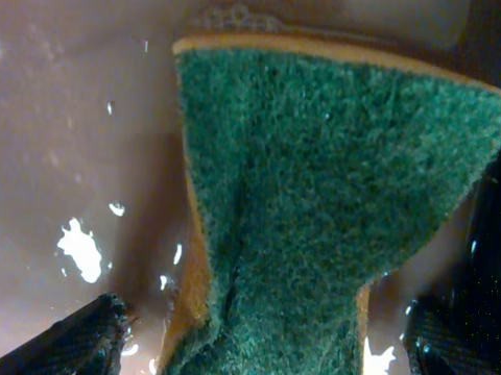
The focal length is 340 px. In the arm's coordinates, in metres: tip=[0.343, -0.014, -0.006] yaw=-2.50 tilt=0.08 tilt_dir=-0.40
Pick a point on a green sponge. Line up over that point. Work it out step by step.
Green sponge: pixel (338, 198)
Spot straight below the gripper: (263, 307)
Error right in the image ~ 0.016 m
Error up in the image ~ 0.037 m
Image right, in the arm's axes = (cos(yaw), sin(yaw)) = (cos(-2.50), sin(-2.50)) = (-0.801, -0.598)
Image up, in the arm's axes = (-sin(yaw), cos(yaw)) = (0.598, -0.801)
Move = error right * image right + error up * image up = 0.016 * (-0.801, -0.598) + 0.037 * (0.598, -0.801) = (0.009, -0.039) m
Target = tip + move = (0.343, -0.014) + (0.009, -0.039) = (0.352, -0.053) m
Distance to move = sqrt(0.009**2 + (-0.039)**2) = 0.040 m
Lined up before moving (within 0.02 m)? 0.040 >= 0.02, so no
